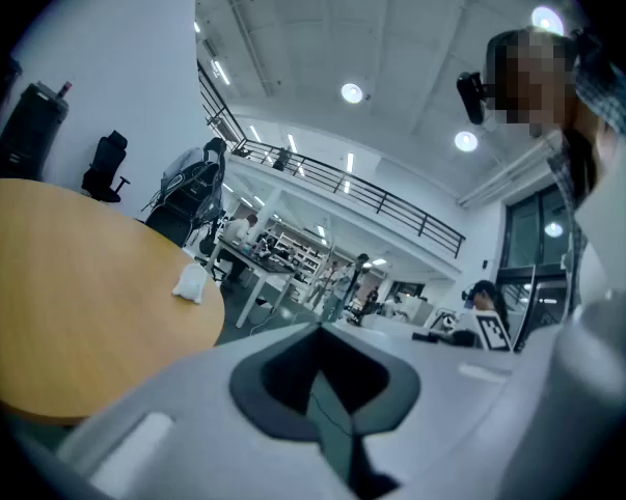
- Find which of point x=409, y=198 and point x=278, y=301 lies farther from the camera. Reply in plain English.
- Point x=409, y=198.
- Depth reading at point x=234, y=331? (Unit: meters) Reply in plain English.
- I'd estimate 1.35 m.
- Point x=373, y=160: less than 8.3 m from camera? Reply YES or NO.
- YES
- Where along the depth axis is point x=294, y=157, counting from the camera? (Unit: meters) Reply in plain English.
- Somewhere near 3.87 m.
- What's the z-distance of point x=219, y=113 from the camera? (Unit: meters) Reply in plain English.
- Roughly 2.73 m from the viewpoint.
